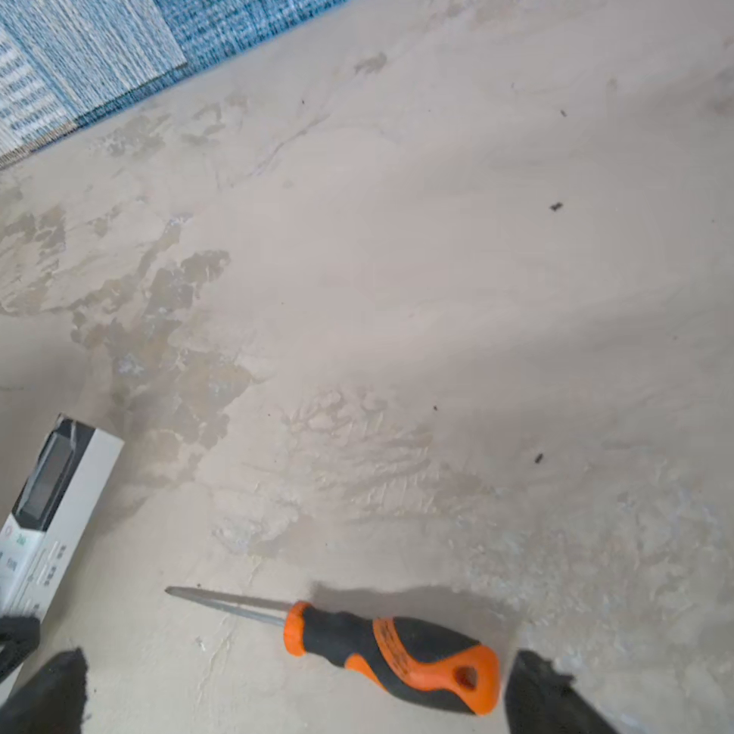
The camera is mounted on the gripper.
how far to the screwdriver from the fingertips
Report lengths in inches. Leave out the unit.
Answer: 3.8
